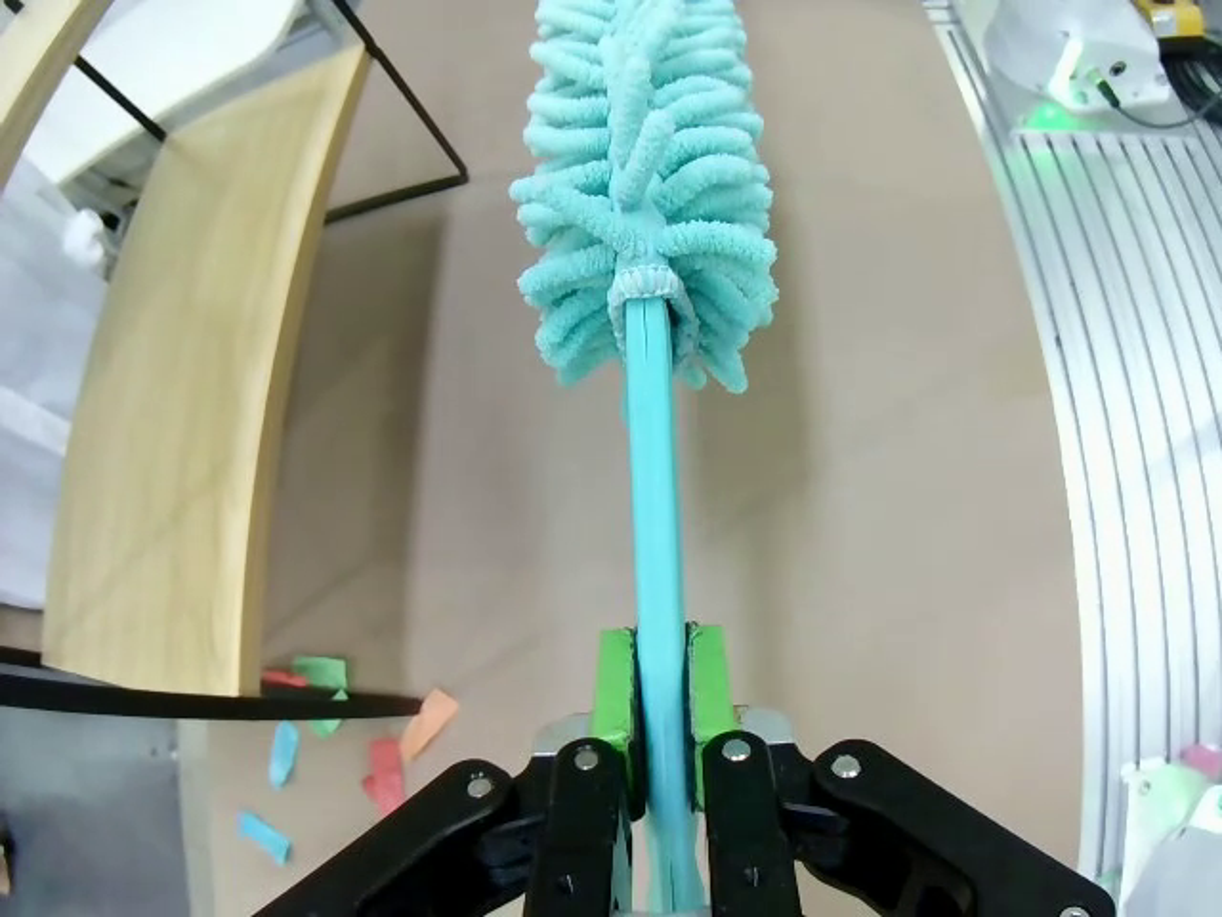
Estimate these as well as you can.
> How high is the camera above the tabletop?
The camera is at 0.386 m.
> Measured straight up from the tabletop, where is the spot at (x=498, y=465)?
Its height is 0.000 m.
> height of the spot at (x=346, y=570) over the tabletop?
Its height is 0.000 m.
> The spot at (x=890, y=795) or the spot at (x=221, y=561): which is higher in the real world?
It's the spot at (x=890, y=795).
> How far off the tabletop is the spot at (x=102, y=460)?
Its height is 0.161 m.
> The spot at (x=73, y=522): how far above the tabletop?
Its height is 0.161 m.
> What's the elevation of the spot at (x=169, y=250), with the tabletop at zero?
Its height is 0.162 m.
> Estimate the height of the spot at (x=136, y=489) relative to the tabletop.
Its height is 0.161 m.
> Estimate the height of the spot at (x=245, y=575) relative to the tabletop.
Its height is 0.161 m.
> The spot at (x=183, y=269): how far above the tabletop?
Its height is 0.162 m.
